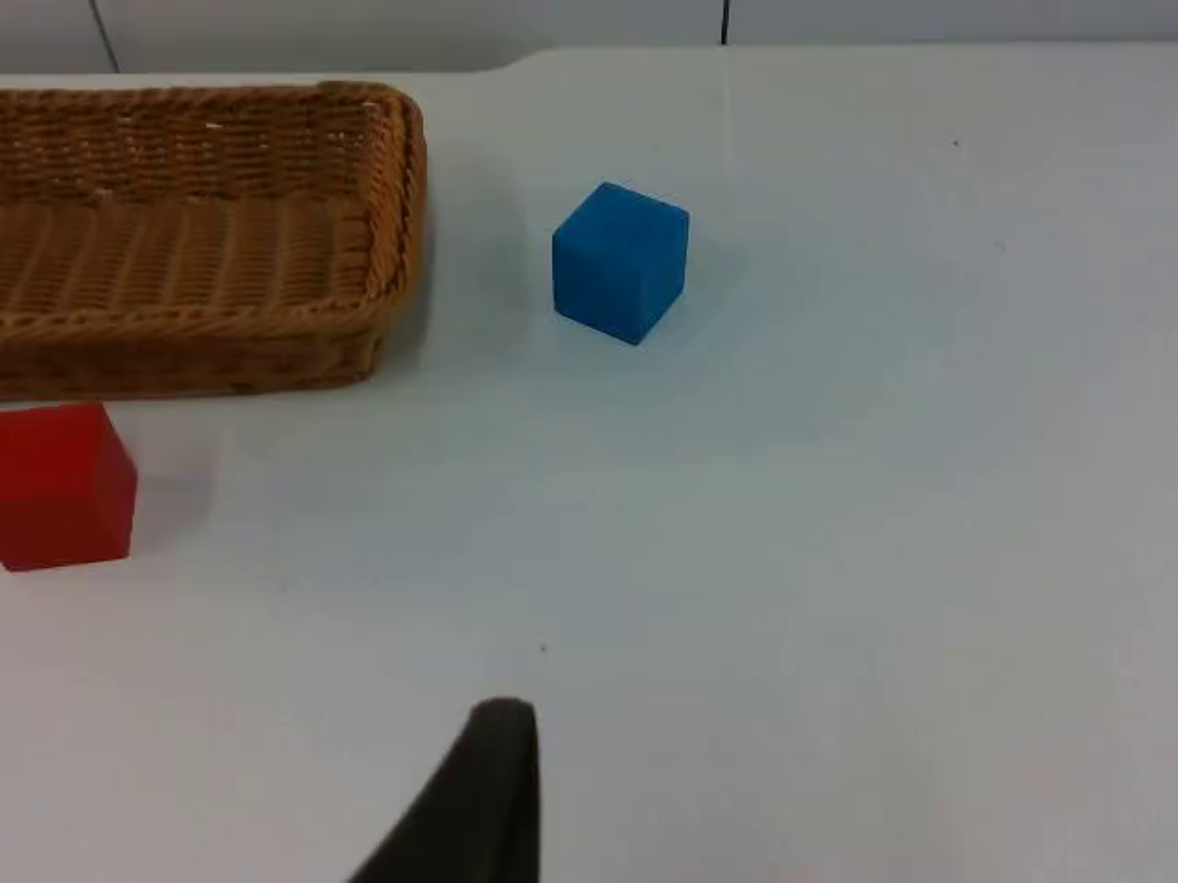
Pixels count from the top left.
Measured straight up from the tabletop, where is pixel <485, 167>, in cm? 0.0
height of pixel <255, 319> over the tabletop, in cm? 6.7
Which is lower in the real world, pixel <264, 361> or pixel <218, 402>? pixel <218, 402>
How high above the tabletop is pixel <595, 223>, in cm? 5.0
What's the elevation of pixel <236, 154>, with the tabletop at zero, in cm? 3.5
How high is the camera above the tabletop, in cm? 38.7
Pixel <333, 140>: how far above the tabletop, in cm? 3.9
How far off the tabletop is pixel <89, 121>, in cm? 5.5
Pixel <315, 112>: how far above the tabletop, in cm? 5.3
